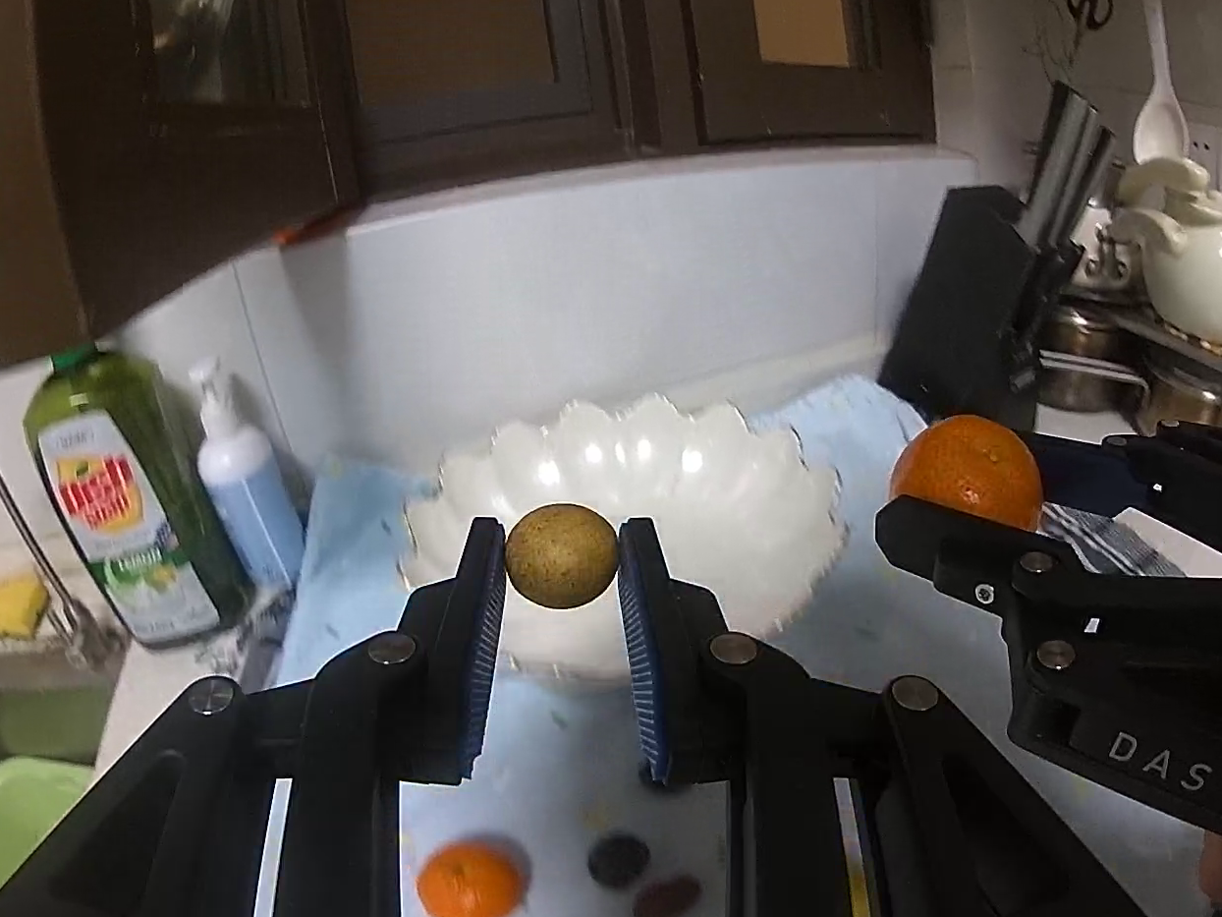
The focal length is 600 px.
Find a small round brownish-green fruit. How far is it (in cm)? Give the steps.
Position in the image: (559, 548)
Endpoints: (561, 503), (561, 608)
Apparent size = 608 - 503 = 105 px
Real size: about 2.1 cm
Distance from the camera = focal length * real size / apparent size = 600 * 2.1 / 105 = 12.0 cm
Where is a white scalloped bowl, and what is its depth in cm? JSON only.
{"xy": [745, 518], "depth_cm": 42.1}
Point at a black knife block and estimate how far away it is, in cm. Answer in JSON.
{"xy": [963, 354], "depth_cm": 46.4}
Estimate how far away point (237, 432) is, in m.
0.390
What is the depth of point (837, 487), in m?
0.355
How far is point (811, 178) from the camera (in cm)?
51.2
